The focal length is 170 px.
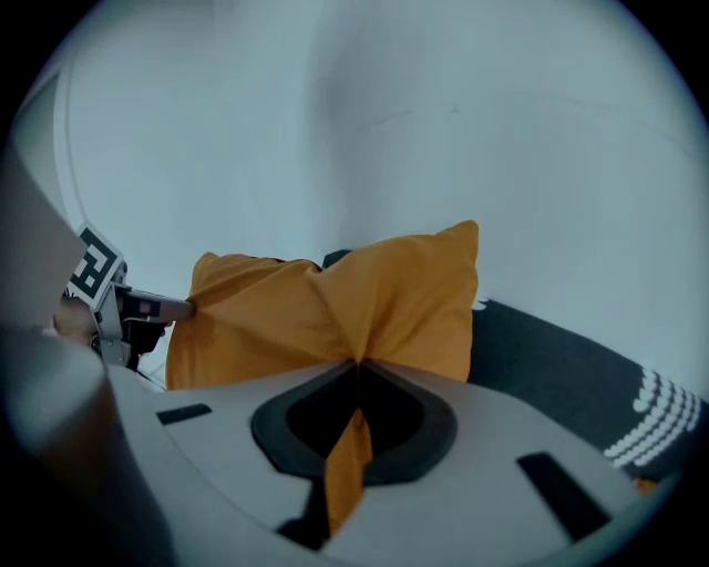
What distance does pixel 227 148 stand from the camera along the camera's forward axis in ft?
1.900

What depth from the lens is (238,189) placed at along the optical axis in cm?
70.8

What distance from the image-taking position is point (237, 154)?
0.621m

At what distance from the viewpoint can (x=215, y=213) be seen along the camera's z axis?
672 millimetres

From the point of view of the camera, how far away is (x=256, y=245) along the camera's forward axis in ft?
2.892

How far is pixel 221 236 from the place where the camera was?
73.3 centimetres
